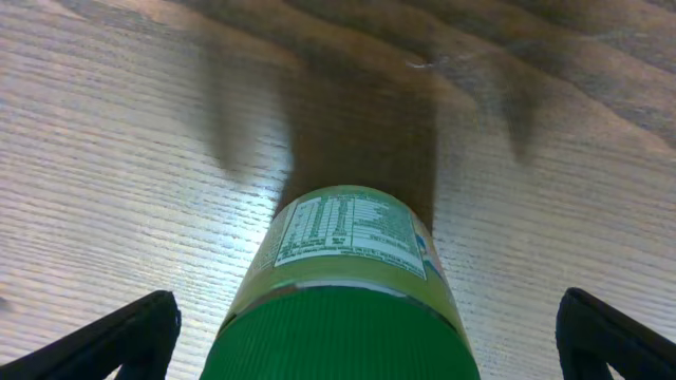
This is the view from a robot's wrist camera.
**which one is more distant the spot at pixel (564, 243) or the spot at pixel (378, 30)**
The spot at pixel (564, 243).

**I need the actual distance from the spot at pixel (502, 317) to the spot at pixel (129, 45), not the on-screen one. (Unit: mm)**
Roughly 185 mm.

**Estimate depth: the spot at pixel (457, 263). (Unit: mm)**
Roughly 144 mm.

**Going by depth from the camera, is the spot at pixel (593, 245) the nearer one relative to the spot at pixel (129, 45)? Reply YES or NO.**
NO.

**Tell me the distance from the camera to the spot at pixel (411, 188). (Unit: mm)**
Roughly 133 mm.

**Let me know the depth of the spot at pixel (502, 317). (Unit: mm)**
Roughly 154 mm.

**Work out how far the spot at pixel (378, 30) is from the spot at pixel (593, 245). (Unit: mm)**
Roughly 120 mm.

